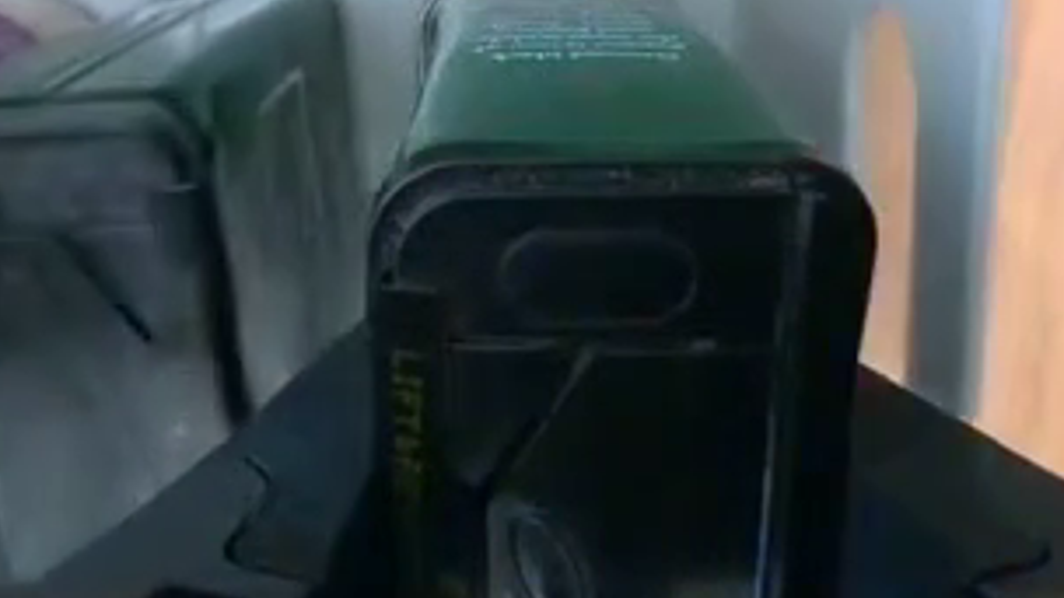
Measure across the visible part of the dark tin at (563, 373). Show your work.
Actual size ≈ 3.0 cm
Edges: (380, 353), (849, 406)
Size in pixels = sqrt((849 - 380)^2 + (406 - 353)^2) = 472 px
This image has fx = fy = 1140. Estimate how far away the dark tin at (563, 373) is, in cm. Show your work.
Distance = focal length * actual size / size in pixels = 1140 * 3.0 / 472 = 7.2 cm
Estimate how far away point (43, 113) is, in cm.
9.6
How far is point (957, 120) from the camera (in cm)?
9.7
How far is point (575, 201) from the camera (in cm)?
7.0
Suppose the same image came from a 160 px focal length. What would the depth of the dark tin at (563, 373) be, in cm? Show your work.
Distance = focal length * actual size / size in pixels = 160 * 3.0 / 472 = 1.0 cm
